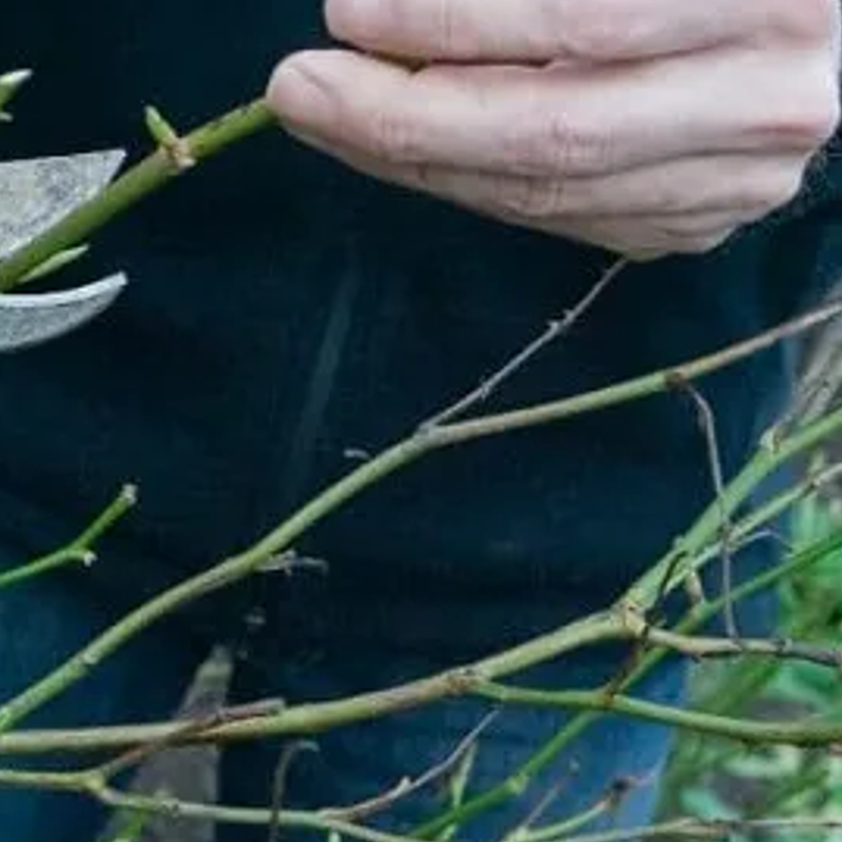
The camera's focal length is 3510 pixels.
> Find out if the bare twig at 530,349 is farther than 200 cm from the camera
Nope
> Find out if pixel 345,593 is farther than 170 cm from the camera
Nope
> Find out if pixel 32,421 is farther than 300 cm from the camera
Nope
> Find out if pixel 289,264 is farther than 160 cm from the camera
Nope
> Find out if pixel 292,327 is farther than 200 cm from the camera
Nope
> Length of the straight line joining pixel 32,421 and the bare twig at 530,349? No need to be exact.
Looks like 0.29 m.
